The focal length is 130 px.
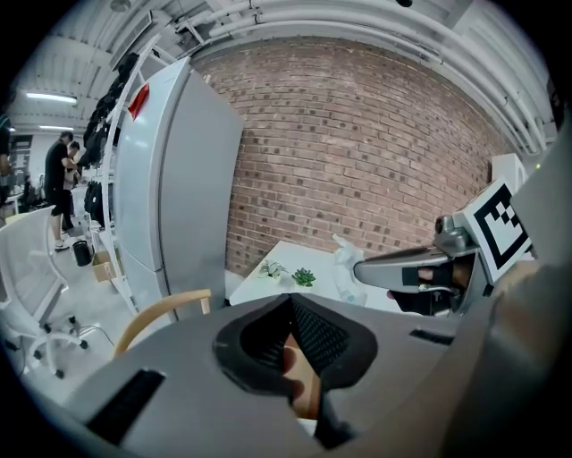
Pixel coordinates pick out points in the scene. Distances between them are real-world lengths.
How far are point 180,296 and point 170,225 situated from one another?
0.987ft

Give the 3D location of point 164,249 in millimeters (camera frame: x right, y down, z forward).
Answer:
(-519, 91, 449)

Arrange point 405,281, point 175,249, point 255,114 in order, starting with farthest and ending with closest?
point 255,114 → point 175,249 → point 405,281

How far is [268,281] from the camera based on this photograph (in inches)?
16.79

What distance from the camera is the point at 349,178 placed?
76.5 centimetres

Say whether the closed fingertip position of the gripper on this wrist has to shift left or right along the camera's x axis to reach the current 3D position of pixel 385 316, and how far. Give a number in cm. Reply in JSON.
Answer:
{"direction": "right", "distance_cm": 4.6}

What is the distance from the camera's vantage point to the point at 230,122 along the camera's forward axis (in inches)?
24.60

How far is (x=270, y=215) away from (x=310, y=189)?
1.039 ft

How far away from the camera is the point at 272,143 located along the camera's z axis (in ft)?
2.663

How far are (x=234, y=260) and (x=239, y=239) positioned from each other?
20.2 centimetres

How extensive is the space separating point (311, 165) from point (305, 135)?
203 mm

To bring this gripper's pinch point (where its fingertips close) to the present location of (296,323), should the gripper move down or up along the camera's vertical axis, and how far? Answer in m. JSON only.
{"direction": "down", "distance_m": 0.021}

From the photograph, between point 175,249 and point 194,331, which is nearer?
point 194,331

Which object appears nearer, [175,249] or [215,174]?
[175,249]

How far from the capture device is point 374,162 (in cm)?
71.0

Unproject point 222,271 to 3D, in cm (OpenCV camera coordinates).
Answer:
(-50.8, 34.8, 98.2)

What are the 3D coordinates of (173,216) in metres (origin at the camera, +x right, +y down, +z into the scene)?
(-0.482, -0.046, 0.475)

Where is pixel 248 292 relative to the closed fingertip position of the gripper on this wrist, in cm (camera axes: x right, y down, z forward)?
(-12.8, 15.0, 28.3)

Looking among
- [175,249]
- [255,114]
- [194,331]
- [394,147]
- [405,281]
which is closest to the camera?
[194,331]

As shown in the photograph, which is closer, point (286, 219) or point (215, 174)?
point (215, 174)

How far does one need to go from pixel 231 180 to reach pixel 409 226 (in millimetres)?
1242

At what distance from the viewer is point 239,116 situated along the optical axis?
2.224ft

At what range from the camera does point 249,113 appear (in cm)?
79.1

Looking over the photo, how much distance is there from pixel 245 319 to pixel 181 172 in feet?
2.093

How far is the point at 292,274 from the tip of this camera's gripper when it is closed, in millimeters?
459

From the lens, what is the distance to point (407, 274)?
0.332ft

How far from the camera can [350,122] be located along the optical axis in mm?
684
